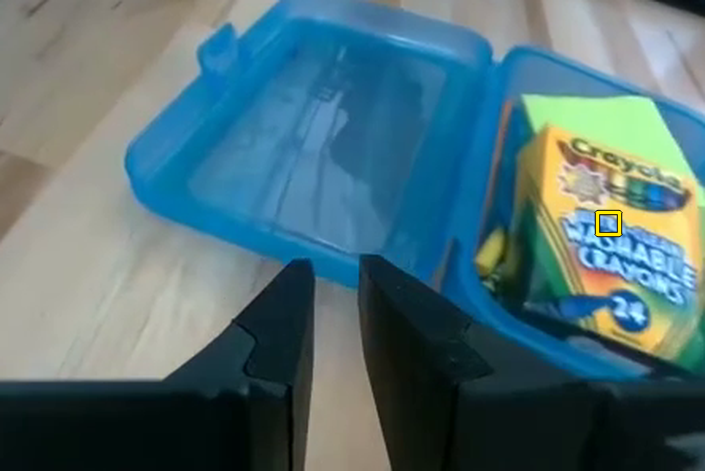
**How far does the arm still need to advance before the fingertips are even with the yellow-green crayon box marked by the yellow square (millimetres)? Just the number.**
93

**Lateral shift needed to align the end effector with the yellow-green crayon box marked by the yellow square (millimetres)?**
119 to the right

